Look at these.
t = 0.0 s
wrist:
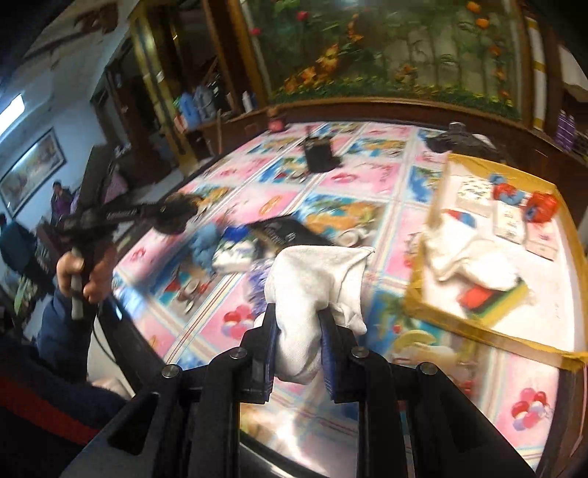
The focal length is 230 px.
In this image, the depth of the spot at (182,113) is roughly 153.9cm.
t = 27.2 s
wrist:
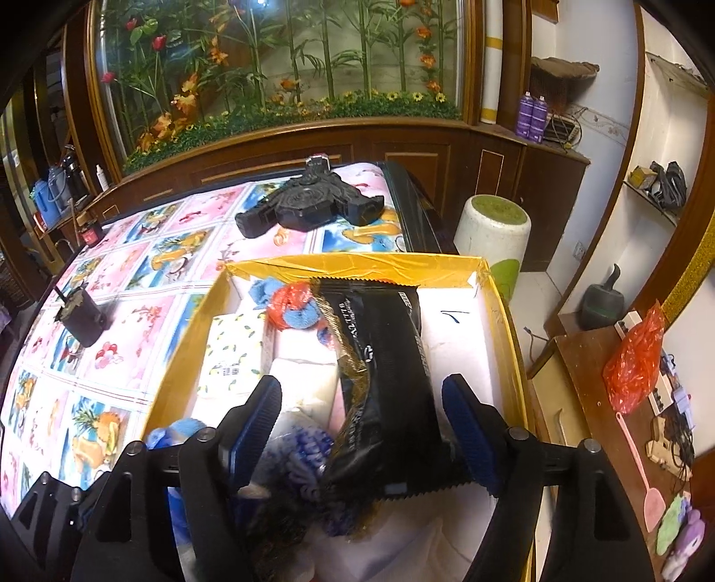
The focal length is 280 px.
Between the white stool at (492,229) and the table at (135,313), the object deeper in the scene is the white stool.
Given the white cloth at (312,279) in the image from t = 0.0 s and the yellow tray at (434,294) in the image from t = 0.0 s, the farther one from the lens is the yellow tray.
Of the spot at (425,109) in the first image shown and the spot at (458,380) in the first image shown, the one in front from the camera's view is the spot at (458,380) in the first image shown.
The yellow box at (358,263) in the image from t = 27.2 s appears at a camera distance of 25.7cm.
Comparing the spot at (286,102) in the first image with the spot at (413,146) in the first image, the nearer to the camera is the spot at (413,146) in the first image.
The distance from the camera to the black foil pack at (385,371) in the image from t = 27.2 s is 14.5cm.
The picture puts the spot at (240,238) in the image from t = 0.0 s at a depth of 27.3cm.
